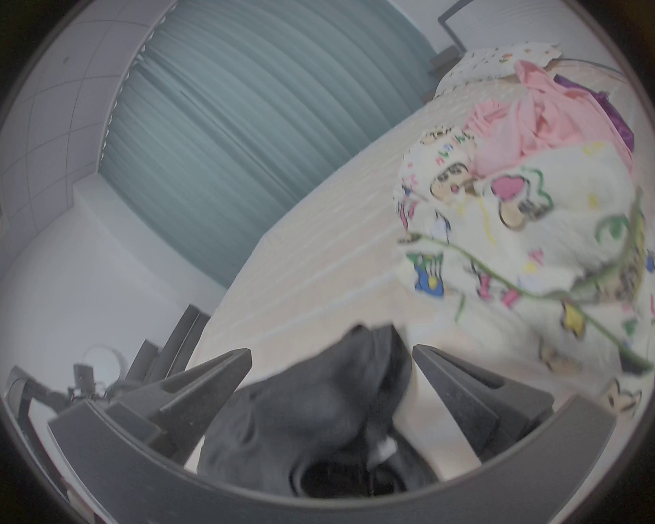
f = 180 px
Prompt: Distance of the point at (352,377) from the lens?
Response: 12.0 centimetres

Prompt: Give the range difference of the point at (220,316) relative to the point at (414,251).
Response: 49.4 centimetres

Prompt: The point at (308,197) and the point at (238,163): which of them is farther from the lens?
Response: The point at (238,163)

Prompt: Measure how far the point at (352,377) and the point at (414,251) are from each other.
Response: 11.3 centimetres

Prompt: Need depth of the point at (319,122) from the camera.
Response: 109.4 centimetres

